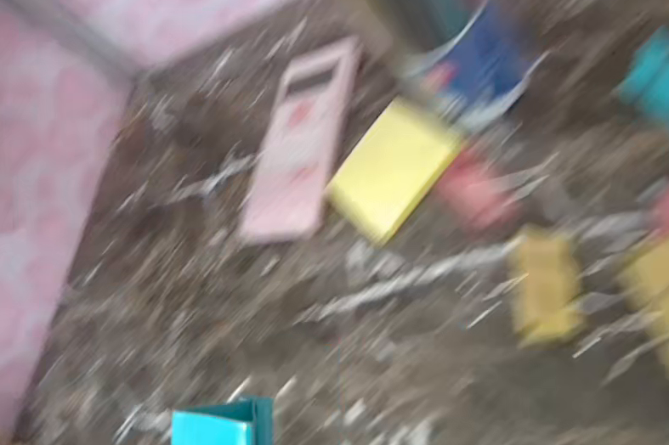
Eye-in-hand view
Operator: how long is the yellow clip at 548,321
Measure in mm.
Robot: Best guess, 59 mm.
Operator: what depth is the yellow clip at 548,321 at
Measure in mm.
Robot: Roughly 291 mm.
